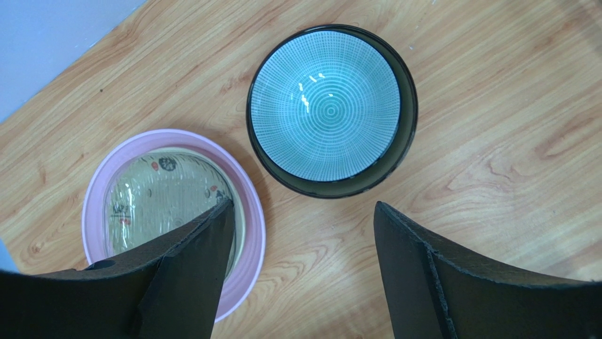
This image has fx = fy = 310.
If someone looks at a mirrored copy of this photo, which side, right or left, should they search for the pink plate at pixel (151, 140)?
right
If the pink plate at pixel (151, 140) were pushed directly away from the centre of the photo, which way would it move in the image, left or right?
left
